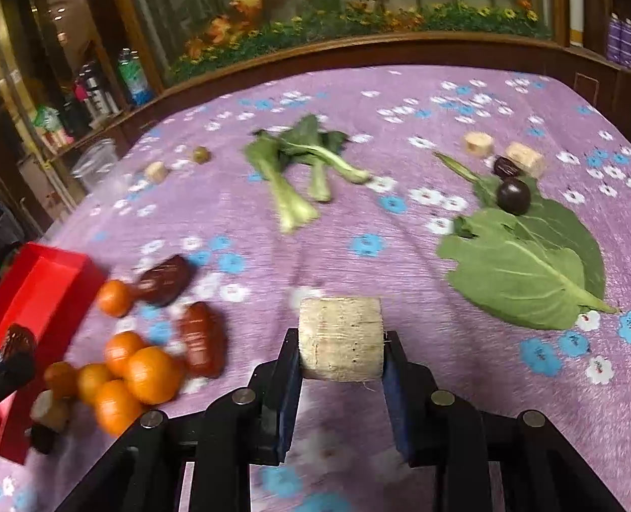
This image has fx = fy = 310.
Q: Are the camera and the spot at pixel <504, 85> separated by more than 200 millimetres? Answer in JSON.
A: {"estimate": true}
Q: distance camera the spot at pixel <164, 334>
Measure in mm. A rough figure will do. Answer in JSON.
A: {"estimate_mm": 202}
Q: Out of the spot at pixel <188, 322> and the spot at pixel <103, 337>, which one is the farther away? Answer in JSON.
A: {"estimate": "spot at pixel <103, 337>"}
